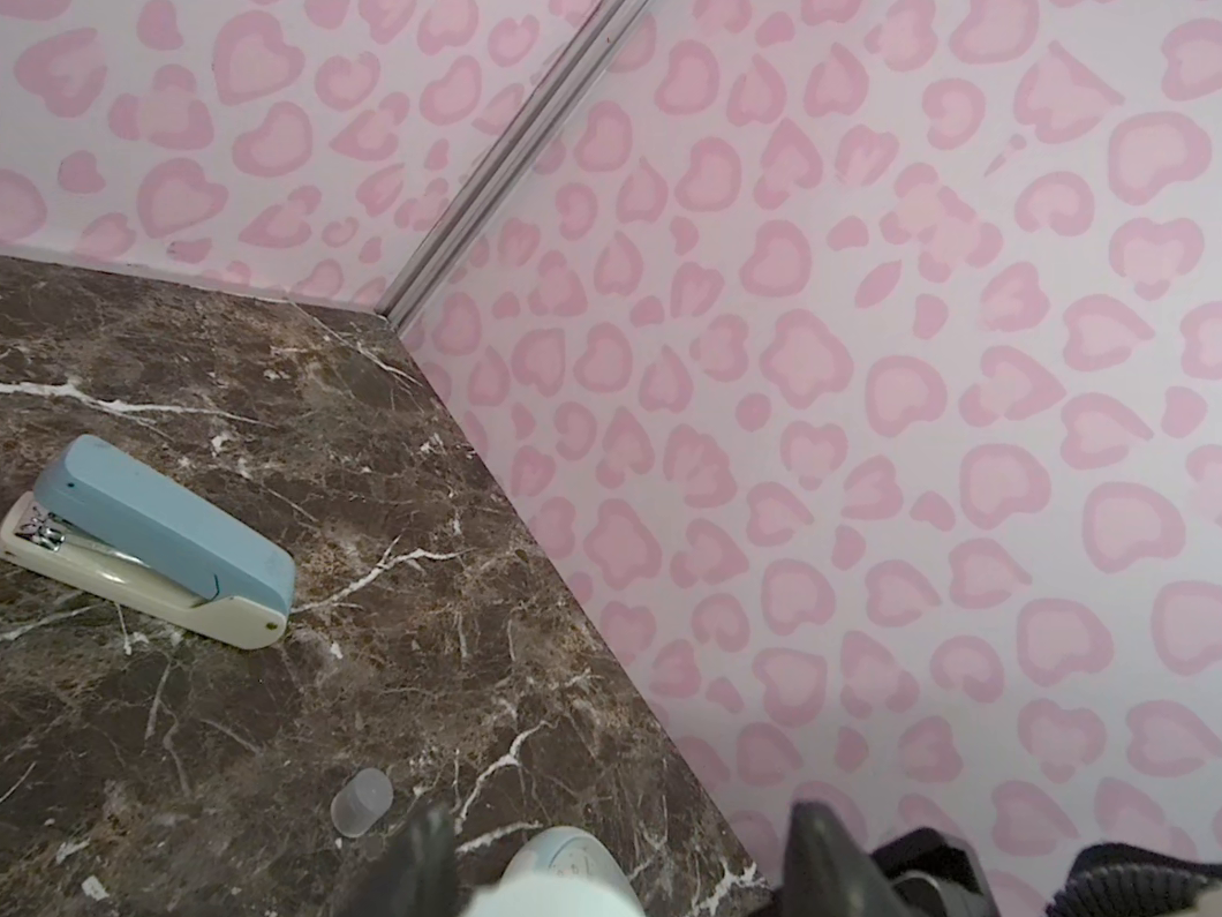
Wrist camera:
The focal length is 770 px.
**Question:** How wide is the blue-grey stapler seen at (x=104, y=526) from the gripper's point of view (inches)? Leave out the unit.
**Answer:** 2.7

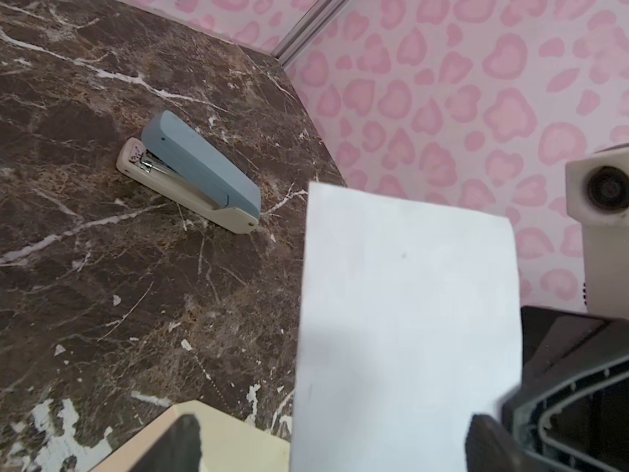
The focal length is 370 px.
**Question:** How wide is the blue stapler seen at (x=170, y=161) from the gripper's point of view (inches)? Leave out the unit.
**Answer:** 2.6

